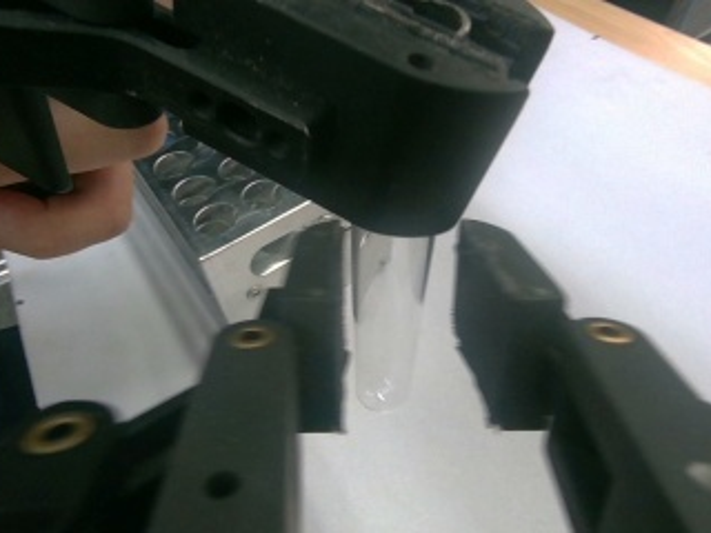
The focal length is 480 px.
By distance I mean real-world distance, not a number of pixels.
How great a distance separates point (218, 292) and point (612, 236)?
226 millimetres

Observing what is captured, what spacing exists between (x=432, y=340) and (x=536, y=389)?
176mm

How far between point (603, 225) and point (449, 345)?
0.129 m

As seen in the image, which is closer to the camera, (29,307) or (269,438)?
(269,438)

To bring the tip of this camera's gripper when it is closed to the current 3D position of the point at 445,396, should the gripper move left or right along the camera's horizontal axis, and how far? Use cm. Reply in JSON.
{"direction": "right", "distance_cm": 3.2}

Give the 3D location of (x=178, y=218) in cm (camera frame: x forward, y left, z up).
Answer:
(21.1, 7.7, 2.1)

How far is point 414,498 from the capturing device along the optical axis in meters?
0.202

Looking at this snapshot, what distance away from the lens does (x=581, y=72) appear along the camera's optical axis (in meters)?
0.393

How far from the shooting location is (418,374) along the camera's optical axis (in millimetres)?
236

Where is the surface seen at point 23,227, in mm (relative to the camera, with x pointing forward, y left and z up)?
(125, 85, 10)

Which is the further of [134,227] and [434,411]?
[134,227]

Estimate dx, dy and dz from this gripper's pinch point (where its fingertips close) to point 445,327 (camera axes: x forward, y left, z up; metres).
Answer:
(0.141, -0.036, -0.026)

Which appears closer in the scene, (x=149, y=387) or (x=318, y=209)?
(x=318, y=209)

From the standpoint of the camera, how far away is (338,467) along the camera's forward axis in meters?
0.212

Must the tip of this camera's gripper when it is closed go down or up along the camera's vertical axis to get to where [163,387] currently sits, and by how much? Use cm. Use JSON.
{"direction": "down", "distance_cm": 5.4}

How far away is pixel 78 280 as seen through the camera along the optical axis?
0.944 ft

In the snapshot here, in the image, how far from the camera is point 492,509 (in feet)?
0.647

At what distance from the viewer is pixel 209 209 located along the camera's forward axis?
21.4 cm

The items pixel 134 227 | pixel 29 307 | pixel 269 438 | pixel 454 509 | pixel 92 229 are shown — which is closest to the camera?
pixel 269 438

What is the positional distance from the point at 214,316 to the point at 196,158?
8.6 centimetres

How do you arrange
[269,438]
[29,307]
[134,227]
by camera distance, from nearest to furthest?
[269,438]
[29,307]
[134,227]

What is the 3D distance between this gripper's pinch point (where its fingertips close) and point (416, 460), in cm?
12.8

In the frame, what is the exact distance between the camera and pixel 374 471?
210 millimetres

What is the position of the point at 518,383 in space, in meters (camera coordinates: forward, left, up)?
(0.074, -0.025, -0.018)

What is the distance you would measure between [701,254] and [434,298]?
15.7cm

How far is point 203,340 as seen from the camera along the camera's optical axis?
0.843 ft

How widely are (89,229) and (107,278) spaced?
170 mm
